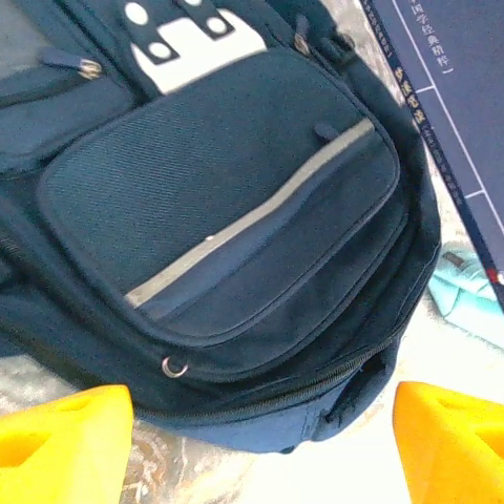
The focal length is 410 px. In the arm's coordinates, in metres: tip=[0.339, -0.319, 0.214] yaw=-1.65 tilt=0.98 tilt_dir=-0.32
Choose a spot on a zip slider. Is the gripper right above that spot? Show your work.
Zip slider: at (50, 57)
Where the gripper would land: (157, 446)
Error right in the image ≈ -0.108 m
Error up in the image ≈ 0.239 m
Image right, in the arm's axes = (cos(yaw), sin(yaw)) = (cos(-1.65), sin(-1.65)) = (-0.079, -0.997)
Image up, in the arm's axes = (-sin(yaw), cos(yaw)) = (0.997, -0.079)
Move = error right · image right + error up · image up = -0.108 · (-0.079, -0.997) + 0.239 · (0.997, -0.079) = (0.247, 0.089) m
New position = tip + move = (0.339, -0.319) + (0.247, 0.089) = (0.586, -0.230) m
Length of the move = √(0.247² + 0.089²) = 0.263 m
Lined up (within 0.02 m)? 0.263 ≥ 0.02, so no
